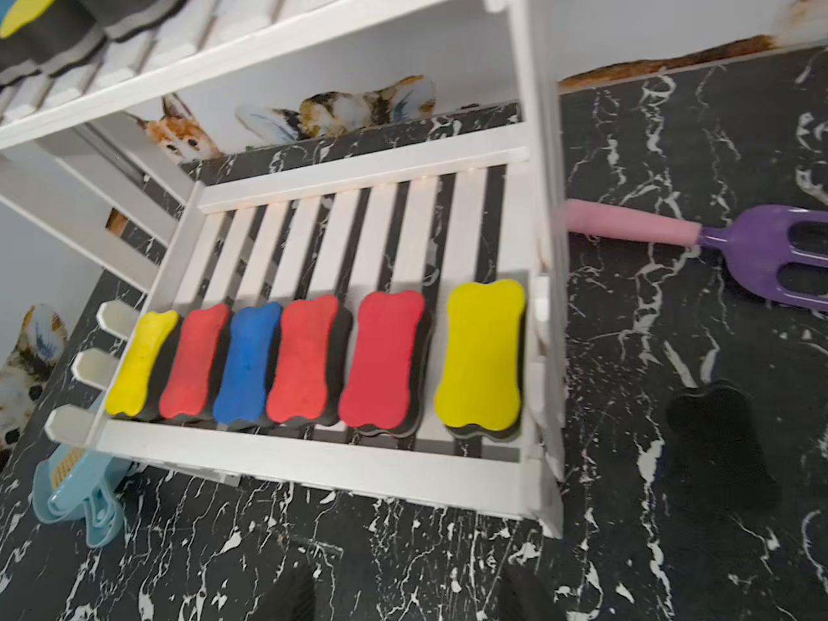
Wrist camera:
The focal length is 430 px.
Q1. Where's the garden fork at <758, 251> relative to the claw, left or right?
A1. right

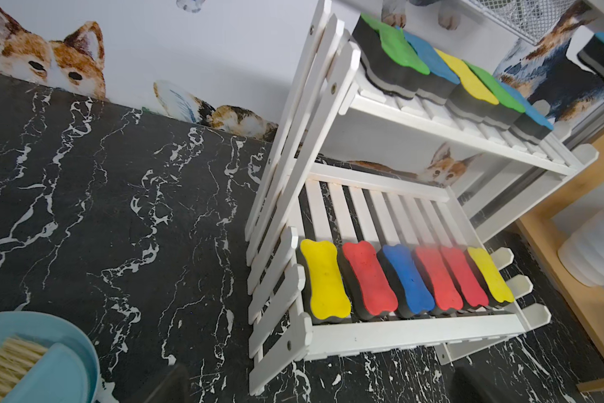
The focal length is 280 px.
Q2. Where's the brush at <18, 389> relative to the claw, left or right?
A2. left

